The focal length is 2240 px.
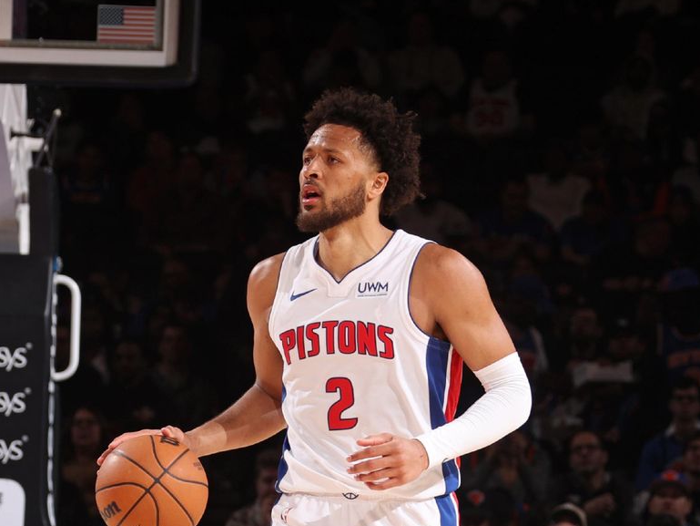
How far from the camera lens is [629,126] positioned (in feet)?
54.7

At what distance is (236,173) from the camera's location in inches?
623

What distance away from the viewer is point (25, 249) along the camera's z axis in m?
10.5

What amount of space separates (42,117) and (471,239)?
4.93 metres

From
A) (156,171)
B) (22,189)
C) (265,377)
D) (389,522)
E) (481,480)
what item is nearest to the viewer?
(389,522)

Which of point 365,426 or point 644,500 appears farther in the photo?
point 644,500

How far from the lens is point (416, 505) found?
6.07 m

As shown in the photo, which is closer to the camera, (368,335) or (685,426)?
(368,335)

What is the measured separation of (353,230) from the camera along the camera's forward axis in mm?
6774

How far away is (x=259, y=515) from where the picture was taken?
11716mm

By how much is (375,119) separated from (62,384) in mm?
6686

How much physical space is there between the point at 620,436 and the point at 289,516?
23.0ft

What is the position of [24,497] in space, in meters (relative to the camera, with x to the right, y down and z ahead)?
(-1.33, 0.95, 9.11)

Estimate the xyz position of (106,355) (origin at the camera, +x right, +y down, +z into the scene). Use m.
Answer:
(-1.48, 0.56, 13.64)

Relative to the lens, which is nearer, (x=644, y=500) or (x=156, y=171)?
(x=644, y=500)

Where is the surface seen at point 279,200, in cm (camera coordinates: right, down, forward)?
(-48, -43, 1542)

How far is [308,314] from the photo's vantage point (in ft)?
21.5

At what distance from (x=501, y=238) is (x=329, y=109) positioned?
8.08 m

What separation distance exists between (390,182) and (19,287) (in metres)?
2.71

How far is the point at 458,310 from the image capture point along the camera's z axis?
6.23 meters

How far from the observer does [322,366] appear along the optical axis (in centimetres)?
635

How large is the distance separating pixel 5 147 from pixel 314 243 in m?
2.61

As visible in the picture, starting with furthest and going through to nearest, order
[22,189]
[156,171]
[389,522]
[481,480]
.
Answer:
[156,171], [481,480], [22,189], [389,522]
